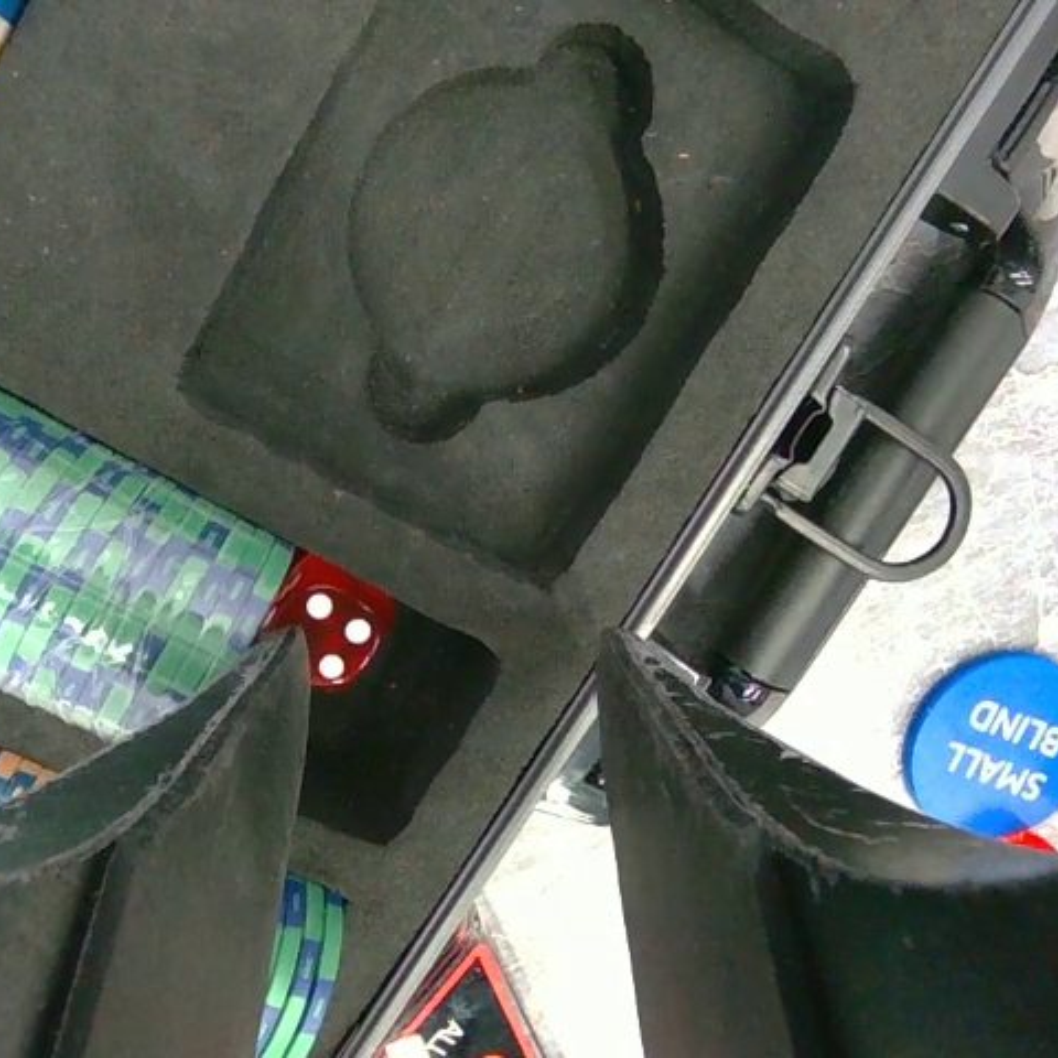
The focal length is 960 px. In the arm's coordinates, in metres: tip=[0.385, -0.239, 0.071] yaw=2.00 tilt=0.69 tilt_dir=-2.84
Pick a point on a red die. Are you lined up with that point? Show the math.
Red die: at (340, 607)
Going straight down, the gripper lands at: (447, 641)
Offset right in the picture ≈ -0.017 m
Offset up in the picture ≈ 0.004 m
Picture right, in the arm's axes = (cos(yaw), sin(yaw)) = (cos(2.00), sin(2.00)) = (-0.416, 0.909)
Picture up, in the arm's axes = (-sin(yaw), cos(yaw)) = (-0.909, -0.416)
Move = offset right × picture right + offset up × picture up = -0.017 × (-0.416, 0.909) + 0.004 × (-0.909, -0.416) = (0.003, -0.017) m
New position = tip + move = (0.385, -0.239) + (0.003, -0.017) = (0.388, -0.256) m
Length of the move = √(0.003² + (-0.017)²) = 0.017 m
Lined up (within 0.02 m)? 0.017 < 0.02, so yes
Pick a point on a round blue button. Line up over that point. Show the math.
Round blue button: at (1001, 732)
Going straight down, the gripper lands at: (447, 641)
Offset right in the picture ≈ 0.138 m
Offset up in the picture ≈ -0.047 m
Picture right, in the arm's axes = (cos(yaw), sin(yaw)) = (cos(2.00), sin(2.00)) = (-0.416, 0.909)
Picture up, in the arm's axes = (-sin(yaw), cos(yaw)) = (-0.909, -0.416)
Move = offset right × picture right + offset up × picture up = 0.138 × (-0.416, 0.909) + (-0.047) × (-0.909, -0.416) = (-0.015, 0.145) m
New position = tip + move = (0.385, -0.239) + (-0.015, 0.145) = (0.370, -0.094) m
Length of the move = √((-0.015)² + 0.145²) = 0.146 m
Lined up before the move (within 0.02 m)? 0.146 ≥ 0.02, so no
